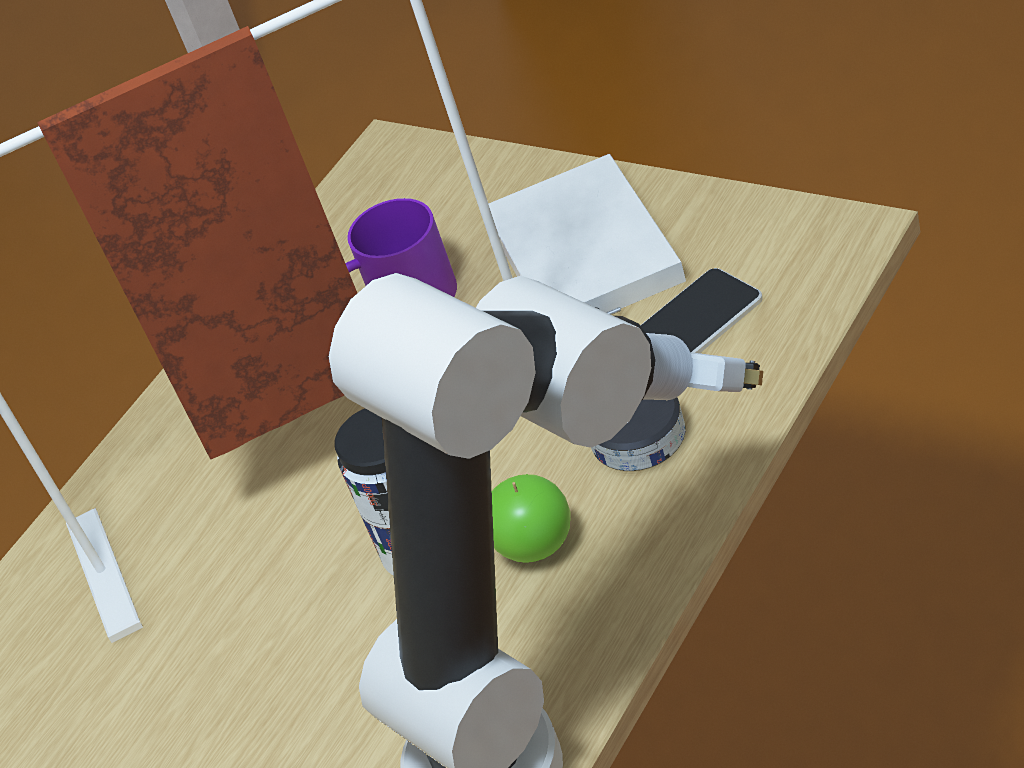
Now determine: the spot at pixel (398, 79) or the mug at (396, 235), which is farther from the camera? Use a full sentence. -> Ranking the spot at pixel (398, 79) and the mug at (396, 235) by depth, the farther comes out as the spot at pixel (398, 79).
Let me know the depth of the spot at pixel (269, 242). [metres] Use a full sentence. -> Measured from the camera, the spot at pixel (269, 242) is 1.6 meters away.
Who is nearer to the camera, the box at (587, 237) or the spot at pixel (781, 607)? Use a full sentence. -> Comparing the box at (587, 237) and the spot at pixel (781, 607), the smaller distance from the camera belongs to the box at (587, 237).
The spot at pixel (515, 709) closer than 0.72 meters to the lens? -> no
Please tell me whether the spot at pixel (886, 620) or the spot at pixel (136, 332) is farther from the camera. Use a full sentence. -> Out of the spot at pixel (886, 620) and the spot at pixel (136, 332), the one further from the camera is the spot at pixel (136, 332).
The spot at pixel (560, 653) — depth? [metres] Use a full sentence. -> The camera sees the spot at pixel (560, 653) at a depth of 1.6 meters.
